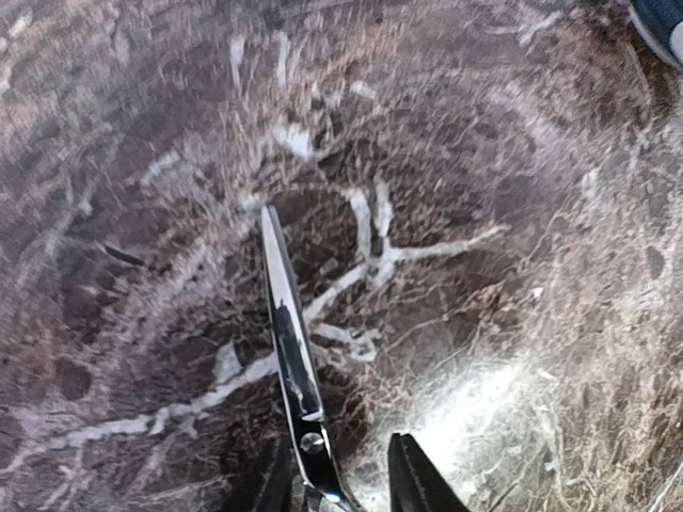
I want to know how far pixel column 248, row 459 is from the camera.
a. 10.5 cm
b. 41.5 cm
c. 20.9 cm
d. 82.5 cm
a
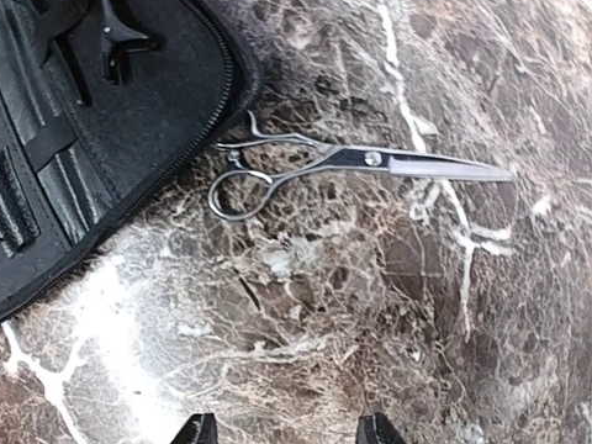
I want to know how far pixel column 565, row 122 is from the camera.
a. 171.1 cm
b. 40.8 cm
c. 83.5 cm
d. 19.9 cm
d
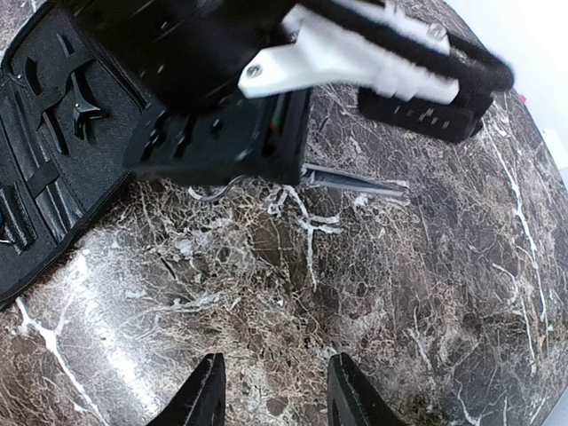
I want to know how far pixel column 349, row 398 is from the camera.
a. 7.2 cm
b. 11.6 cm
a
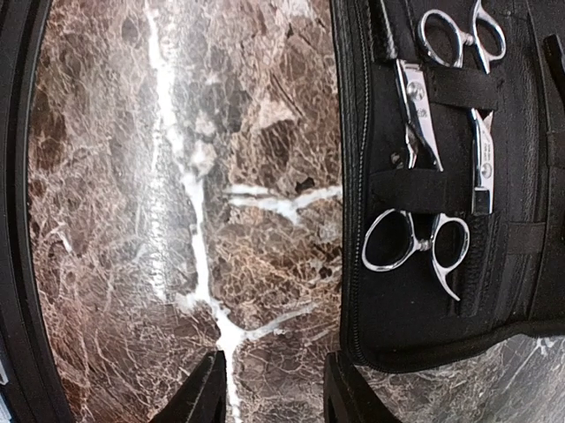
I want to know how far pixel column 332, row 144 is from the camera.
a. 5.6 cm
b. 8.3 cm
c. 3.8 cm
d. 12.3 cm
d
